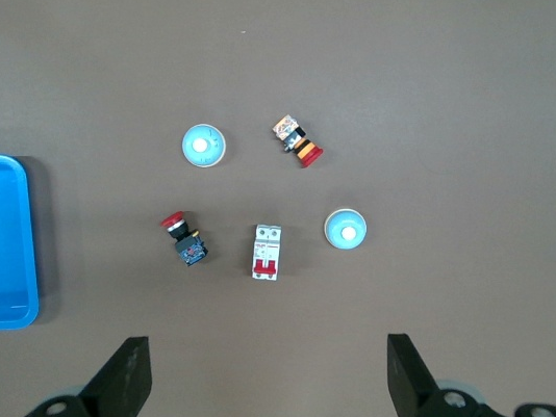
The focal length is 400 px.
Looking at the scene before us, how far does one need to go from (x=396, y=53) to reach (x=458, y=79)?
0.342 ft

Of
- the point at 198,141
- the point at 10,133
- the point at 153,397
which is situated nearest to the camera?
the point at 198,141

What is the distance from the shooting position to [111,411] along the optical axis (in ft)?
0.402

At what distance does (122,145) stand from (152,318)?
0.276 meters

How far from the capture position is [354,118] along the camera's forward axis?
60.5 cm

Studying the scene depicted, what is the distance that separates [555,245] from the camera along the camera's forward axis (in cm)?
62.6

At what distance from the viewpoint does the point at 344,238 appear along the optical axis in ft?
1.944

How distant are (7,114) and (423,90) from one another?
0.628m

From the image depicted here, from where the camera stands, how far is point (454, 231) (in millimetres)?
626

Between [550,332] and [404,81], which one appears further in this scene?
[550,332]

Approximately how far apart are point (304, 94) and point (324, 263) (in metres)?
0.264

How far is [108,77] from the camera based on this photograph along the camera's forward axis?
603 millimetres

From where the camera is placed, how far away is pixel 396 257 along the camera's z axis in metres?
0.633

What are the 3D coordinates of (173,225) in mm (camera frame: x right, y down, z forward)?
(-154, 24, 603)

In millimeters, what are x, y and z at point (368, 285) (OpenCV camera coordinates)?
(144, 122, 640)

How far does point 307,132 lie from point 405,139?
0.151 metres

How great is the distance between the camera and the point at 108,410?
121 mm

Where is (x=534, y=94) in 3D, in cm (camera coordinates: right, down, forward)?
(39.6, -17.6, 59.5)

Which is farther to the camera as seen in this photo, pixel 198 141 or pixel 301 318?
pixel 301 318

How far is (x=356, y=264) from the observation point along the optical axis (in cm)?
63.6

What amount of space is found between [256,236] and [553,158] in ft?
1.568

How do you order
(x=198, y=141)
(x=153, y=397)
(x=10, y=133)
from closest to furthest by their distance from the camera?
(x=198, y=141)
(x=10, y=133)
(x=153, y=397)
